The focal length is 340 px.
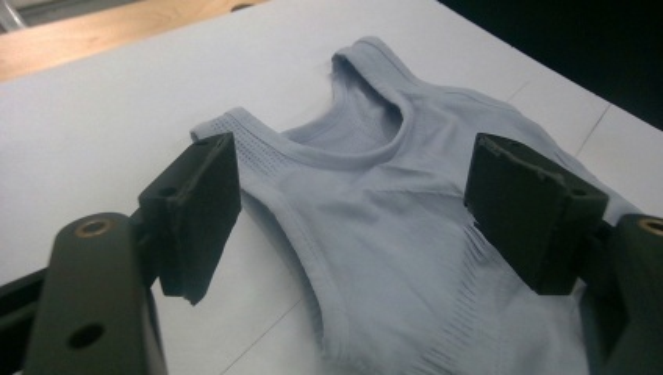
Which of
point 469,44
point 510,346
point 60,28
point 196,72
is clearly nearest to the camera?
point 510,346

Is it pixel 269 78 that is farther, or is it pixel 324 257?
pixel 269 78

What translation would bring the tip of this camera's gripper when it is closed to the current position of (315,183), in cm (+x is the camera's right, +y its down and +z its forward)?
(-1.8, 0.2, 16.2)

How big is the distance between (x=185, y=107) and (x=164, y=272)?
0.847 feet

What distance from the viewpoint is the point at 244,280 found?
0.225 metres

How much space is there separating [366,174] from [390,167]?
24 millimetres

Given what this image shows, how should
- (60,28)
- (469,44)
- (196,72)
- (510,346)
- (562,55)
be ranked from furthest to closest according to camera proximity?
(562,55) > (469,44) > (60,28) > (196,72) > (510,346)

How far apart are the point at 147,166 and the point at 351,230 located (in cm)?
16.3

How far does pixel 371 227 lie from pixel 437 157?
0.106m

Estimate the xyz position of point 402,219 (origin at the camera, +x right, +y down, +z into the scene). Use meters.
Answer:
(0.057, 0.026, 0.271)

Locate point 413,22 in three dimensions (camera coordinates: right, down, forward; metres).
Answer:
(0.112, -0.224, 0.459)

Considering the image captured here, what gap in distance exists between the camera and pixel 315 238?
24.4cm

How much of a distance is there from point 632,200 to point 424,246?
9.63 inches

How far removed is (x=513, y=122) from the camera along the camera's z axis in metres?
0.351

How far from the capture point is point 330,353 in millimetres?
200

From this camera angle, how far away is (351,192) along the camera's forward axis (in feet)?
0.892

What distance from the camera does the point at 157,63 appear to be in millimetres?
327

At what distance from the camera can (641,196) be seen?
0.343m

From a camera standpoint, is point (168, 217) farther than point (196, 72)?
No

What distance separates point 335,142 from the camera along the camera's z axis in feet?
1.004

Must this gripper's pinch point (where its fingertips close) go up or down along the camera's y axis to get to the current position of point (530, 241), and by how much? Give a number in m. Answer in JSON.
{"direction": "down", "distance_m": 0.018}

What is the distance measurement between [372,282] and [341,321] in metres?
0.038

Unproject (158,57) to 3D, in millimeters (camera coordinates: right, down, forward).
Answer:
(-170, -128, 331)

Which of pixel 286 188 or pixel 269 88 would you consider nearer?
pixel 286 188

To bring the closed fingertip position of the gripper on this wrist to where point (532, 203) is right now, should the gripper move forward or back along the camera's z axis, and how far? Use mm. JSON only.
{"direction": "back", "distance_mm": 25}

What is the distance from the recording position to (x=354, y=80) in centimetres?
36.6

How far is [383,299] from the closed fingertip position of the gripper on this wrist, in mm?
150
